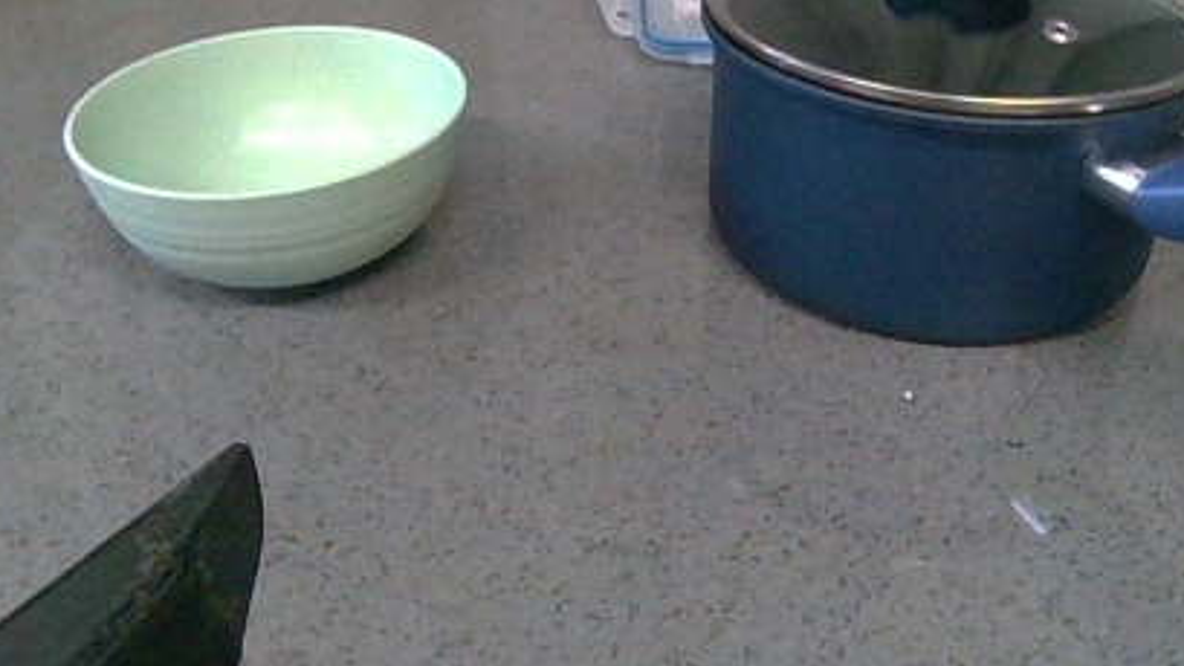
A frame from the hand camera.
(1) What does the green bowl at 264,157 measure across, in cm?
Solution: roughly 12.1 cm
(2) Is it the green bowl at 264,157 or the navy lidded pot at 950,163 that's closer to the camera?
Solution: The navy lidded pot, it seems.
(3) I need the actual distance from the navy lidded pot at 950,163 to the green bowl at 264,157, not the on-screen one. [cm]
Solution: approx 26.0 cm
